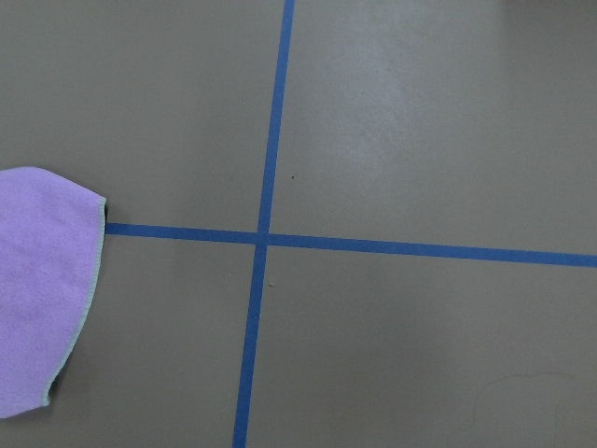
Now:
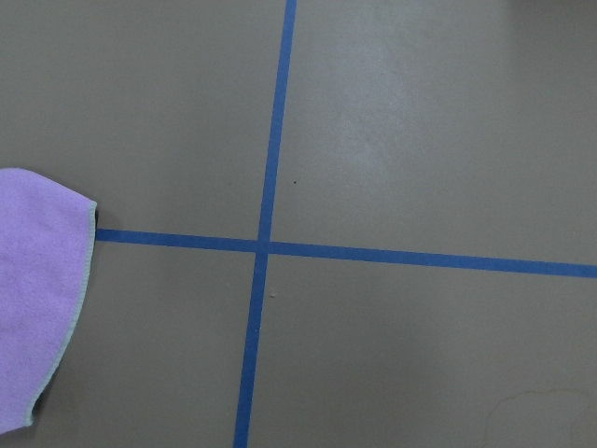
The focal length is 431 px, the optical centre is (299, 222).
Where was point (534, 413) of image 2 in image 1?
[521, 396]
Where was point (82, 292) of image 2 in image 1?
[93, 282]
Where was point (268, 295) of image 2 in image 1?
[267, 284]
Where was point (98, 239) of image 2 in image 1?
[108, 232]
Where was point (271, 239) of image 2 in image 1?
[270, 231]
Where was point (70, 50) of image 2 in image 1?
[79, 54]
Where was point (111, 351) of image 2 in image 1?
[121, 337]
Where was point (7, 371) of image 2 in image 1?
[26, 356]
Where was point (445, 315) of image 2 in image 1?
[436, 302]
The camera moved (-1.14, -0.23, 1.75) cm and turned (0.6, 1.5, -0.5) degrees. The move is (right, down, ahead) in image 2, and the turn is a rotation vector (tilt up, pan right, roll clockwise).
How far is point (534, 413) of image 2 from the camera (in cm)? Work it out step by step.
In image 1: (521, 396)
Lens distortion: small
With the camera's turn undone = (521, 396) rotated by (-0.6, -1.5, 0.5) degrees = (506, 401)
Disparity in x = 506 − 534 = -28 px
Pixels from centre = 506 − 299 = 207 px
Depth = (focal length × move right − pixels from centre × move ahead) / disparity = (431 × (-1.14) − 207 × 1.75) / (-28) = (-491.34 − 362.25) / (-28) = -853.59 / (-28) = 30.5 cm
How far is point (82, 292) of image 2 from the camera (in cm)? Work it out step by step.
In image 1: (93, 282)
Lens distortion: small
With the camera's turn undone = (93, 282) rotated by (-0.6, -1.5, 0.5) degrees = (78, 286)
Disparity in y = 286 − 292 = -6 px, too small to triangulate
Depth by eye ≈ 33.3 cm
